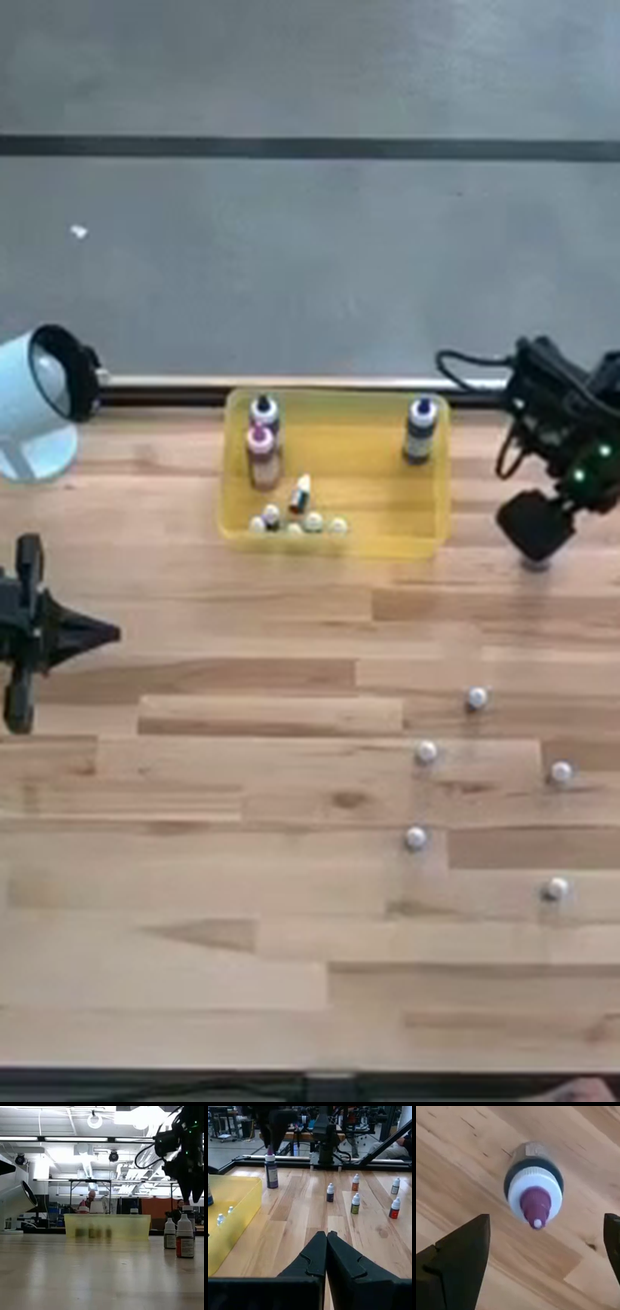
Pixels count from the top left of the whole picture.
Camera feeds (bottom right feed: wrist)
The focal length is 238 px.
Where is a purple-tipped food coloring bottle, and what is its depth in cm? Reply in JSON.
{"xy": [534, 1190], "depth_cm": 11.3}
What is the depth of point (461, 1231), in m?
0.08
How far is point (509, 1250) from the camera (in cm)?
24.5
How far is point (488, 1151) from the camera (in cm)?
21.5
